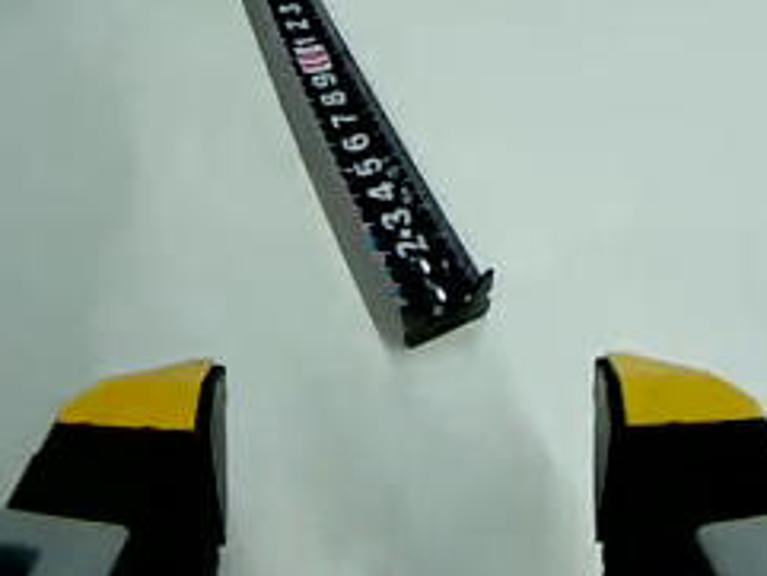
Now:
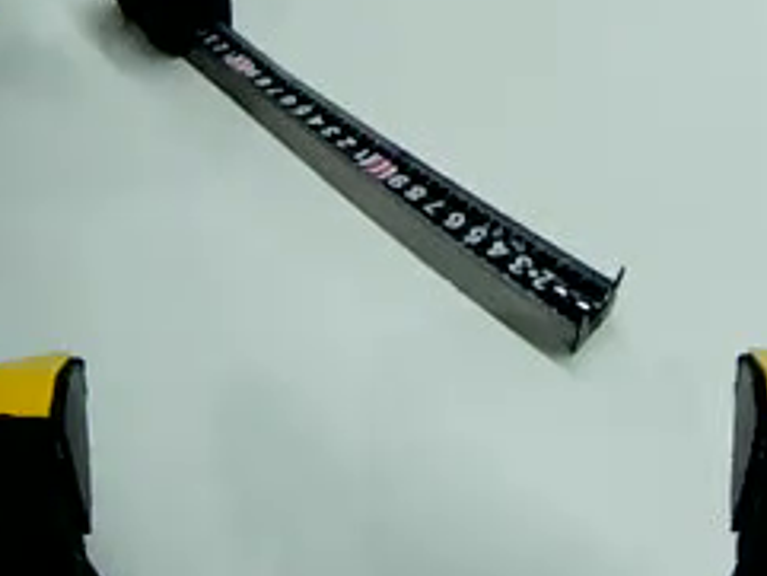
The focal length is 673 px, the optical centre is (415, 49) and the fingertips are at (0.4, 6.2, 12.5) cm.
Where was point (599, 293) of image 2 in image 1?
[463, 288]
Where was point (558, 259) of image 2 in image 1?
[439, 228]
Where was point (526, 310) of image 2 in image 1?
[376, 280]
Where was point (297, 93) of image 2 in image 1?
out of view
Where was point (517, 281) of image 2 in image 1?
[379, 239]
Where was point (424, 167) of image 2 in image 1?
[358, 72]
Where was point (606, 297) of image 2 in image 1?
[469, 296]
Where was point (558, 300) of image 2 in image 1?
[414, 279]
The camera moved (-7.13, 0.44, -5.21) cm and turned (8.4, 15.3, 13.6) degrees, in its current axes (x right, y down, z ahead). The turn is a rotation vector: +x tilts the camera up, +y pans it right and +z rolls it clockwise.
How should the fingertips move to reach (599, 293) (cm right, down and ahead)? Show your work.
Same point in image 1: (463, 288)
Lens distortion: significant, but it mostly cancels in the depth
Corrected for the turn = (463, 288) rotated by (-8.4, -15.3, -13.6) degrees = (352, 410)
Disparity in x = 352 − 599 = -247 px
Pixels from centre = 352 − 415 = -63 px
Depth = (focal length × move right − pixels from centre × move ahead) / disparity = (673 × (-7.13) − (-63) × (-5.21)) / (-247) = (-4798.49 − 328.23) / (-247) = -5126.72 / (-247) = 20.8 cm
Right of the camera ≈ 6.1 cm
Down from the camera ≈ 8.1 cm
From the fingertips = (right, down, depth) − fingertips = (6.1, 8.1, 20.8) − (0.4, 6.2, 12.5) = (5.7, 1.9, 8.3) cm
Between the fingers? no
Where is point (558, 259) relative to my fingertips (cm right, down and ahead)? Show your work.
Same point in image 1: (439, 228)
Lens distortion: small
Corrected for the turn = (439, 228) rotated by (-8.4, -15.3, -13.6) degrees = (312, 353)
Disparity in x = 312 − 558 = -246 px
Pixels from centre = 312 − 415 = -103 px
Depth = (focal length × move right − pixels from centre × move ahead) / disparity = (673 × (-7.13) − (-103) × (-5.21)) / (-246) = (-4798.49 − 536.63) / (-246) = -5335.12 / (-246) = 21.7 cm
Right of the camera ≈ 4.8 cm
Down from the camera ≈ 7.1 cm
From the fingertips = (right, down, depth) − fingertips = (4.8, 7.1, 21.7) − (0.4, 6.2, 12.5) = (4.4, 0.9, 9.2) cm
Between the fingers? no
